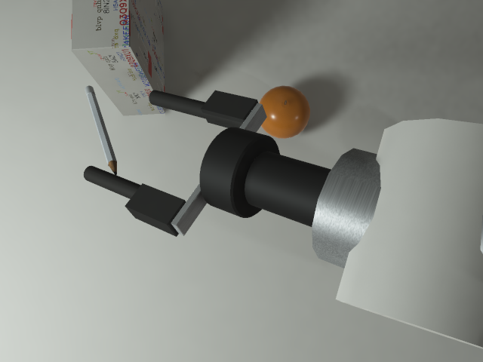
Question: The spot at pixel (326, 292) is how far from the camera in cm? Roughly is fine.
Answer: 65 cm

Question: The box at (121, 50) is how far from the camera in cm? Roughly is fine.
Answer: 51 cm

Question: The pencil at (101, 129) is how far from the camera in cm? Roughly is fine.
Answer: 47 cm

